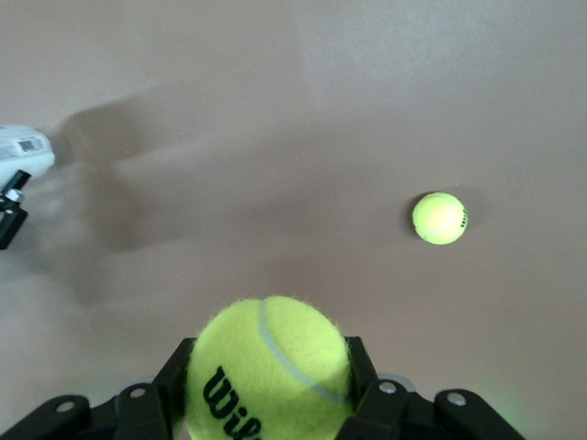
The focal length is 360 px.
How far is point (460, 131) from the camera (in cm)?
45.5
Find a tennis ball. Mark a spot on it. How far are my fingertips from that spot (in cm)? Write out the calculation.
Where the fingertips would meet: pixel (272, 350), depth ≈ 16.4 cm
Tennis ball: pixel (268, 378), depth ≈ 10.9 cm
Forward = object depth - fingertip depth = 10.9 - 16.4 = -5.5 cm
Right of the fingertips ≈ 0.2 cm
Down from the fingertips ≈ -1.2 cm
Total distance = sqrt(forward^2 + right^2 + down^2) = sqrt((-5.5)^2 + 0.2^2 + (-1.2)^2) = 5.6 cm
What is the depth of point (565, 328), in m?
0.534
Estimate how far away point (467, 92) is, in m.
0.437
